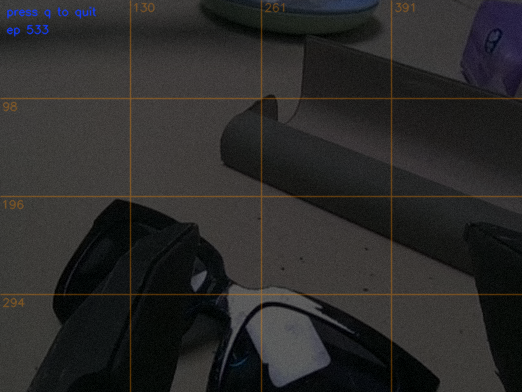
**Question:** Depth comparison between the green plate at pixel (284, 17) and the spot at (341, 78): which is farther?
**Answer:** green plate at pixel (284, 17)

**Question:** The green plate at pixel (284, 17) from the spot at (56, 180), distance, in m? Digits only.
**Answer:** 0.279

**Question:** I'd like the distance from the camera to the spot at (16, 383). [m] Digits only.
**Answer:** 0.158

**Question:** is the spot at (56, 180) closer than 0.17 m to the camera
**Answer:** No

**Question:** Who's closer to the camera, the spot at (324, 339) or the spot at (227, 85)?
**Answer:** spot at (324, 339)

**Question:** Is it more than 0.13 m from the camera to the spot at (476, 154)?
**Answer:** Yes

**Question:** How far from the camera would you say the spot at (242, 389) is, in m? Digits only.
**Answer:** 0.151

